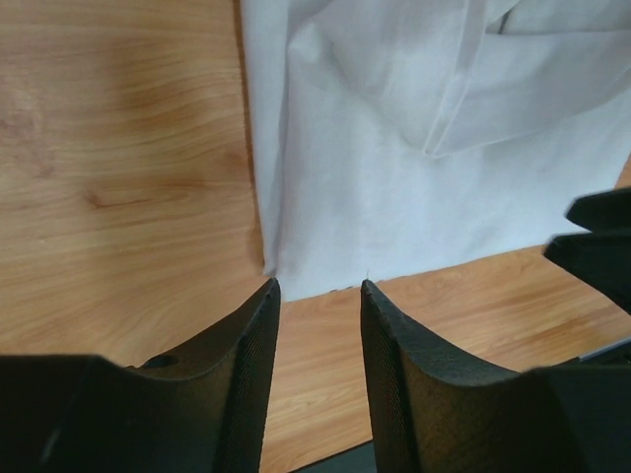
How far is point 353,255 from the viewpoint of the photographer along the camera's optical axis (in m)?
0.202

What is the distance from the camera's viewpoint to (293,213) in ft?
0.589

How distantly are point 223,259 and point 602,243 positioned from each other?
0.545 feet

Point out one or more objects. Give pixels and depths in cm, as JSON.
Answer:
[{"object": "folded t-shirt", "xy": [394, 148], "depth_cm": 18.0}]

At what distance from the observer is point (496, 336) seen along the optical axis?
34.4cm

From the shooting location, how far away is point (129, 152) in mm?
154

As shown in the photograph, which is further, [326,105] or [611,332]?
[611,332]

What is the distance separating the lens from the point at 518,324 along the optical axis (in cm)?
34.9

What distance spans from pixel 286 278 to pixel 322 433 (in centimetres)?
18.0

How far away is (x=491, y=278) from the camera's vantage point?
29.7 cm

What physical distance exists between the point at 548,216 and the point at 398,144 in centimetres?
14.1

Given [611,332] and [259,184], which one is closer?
[259,184]

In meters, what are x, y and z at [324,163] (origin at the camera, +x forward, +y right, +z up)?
(0.173, 0.001, 0.034)

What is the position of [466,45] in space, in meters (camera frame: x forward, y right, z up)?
(0.138, 0.052, 0.070)

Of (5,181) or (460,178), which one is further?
(460,178)

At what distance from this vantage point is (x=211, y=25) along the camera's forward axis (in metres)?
0.144

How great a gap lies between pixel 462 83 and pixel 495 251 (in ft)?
0.458

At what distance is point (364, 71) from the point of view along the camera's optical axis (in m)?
0.145
